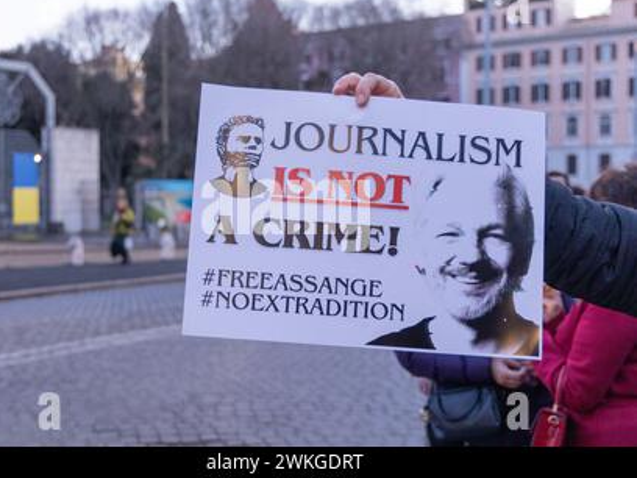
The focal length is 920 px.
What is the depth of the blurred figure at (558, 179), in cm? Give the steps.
Opposite edges: (547, 173), (570, 183)
True size ≈ 9.6 cm
Size in pixels = sqrt((570 - 547)^2 + (183 - 173)^2) = 25 px
Depth = focal length * true size / size in pixels = 920 * 9.6 / 25 = 353.3 cm
